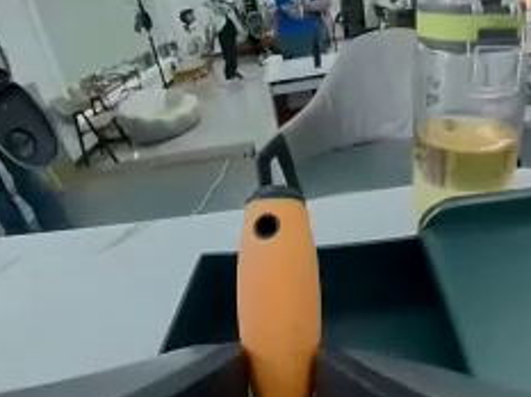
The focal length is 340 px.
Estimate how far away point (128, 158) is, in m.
3.195
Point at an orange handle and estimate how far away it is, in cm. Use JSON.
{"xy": [283, 331], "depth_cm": 9.5}
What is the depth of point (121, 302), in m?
0.236
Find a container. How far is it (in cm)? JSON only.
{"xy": [470, 103], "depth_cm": 16.3}
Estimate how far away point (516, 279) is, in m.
0.120
